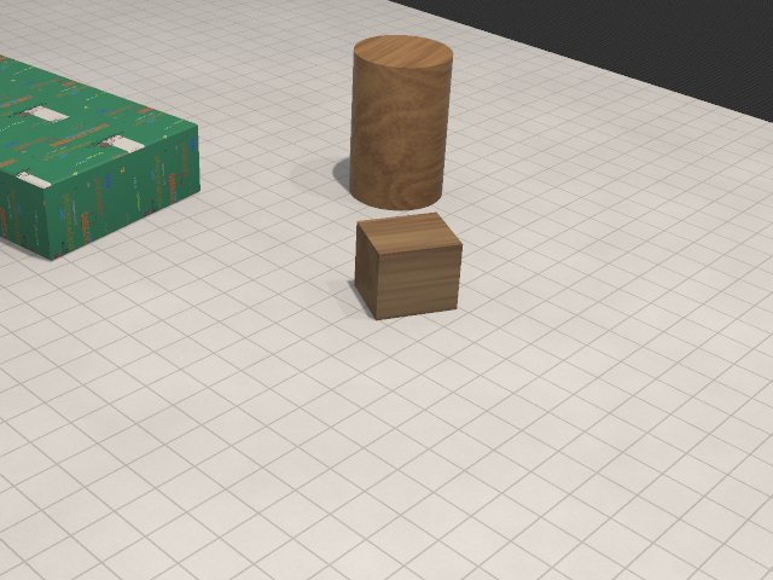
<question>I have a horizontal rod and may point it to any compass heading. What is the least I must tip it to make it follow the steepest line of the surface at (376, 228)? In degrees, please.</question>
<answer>0°</answer>
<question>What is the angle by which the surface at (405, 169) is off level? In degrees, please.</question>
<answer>90°</answer>
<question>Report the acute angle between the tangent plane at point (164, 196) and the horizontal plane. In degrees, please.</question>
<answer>90°</answer>
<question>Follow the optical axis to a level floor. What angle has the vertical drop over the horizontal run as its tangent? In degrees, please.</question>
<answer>30°</answer>
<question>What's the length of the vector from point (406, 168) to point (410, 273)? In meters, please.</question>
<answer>0.095 m</answer>
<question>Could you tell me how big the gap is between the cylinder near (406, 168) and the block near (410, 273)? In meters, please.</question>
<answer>0.062 m</answer>
